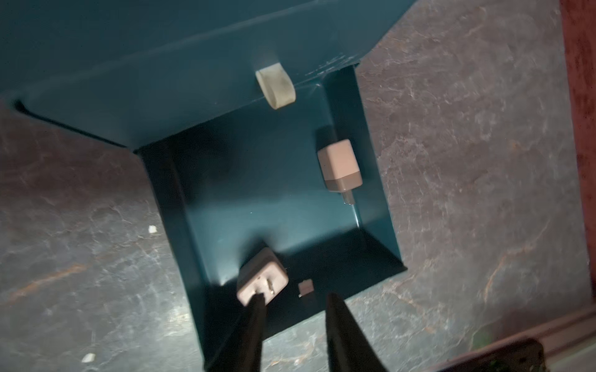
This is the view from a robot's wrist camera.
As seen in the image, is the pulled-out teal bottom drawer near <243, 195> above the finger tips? yes
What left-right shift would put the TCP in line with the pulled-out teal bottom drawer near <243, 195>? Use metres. left by 0.055
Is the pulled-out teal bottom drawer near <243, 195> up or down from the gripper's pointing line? down
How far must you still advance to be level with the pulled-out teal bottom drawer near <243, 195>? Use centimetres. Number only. 13.0
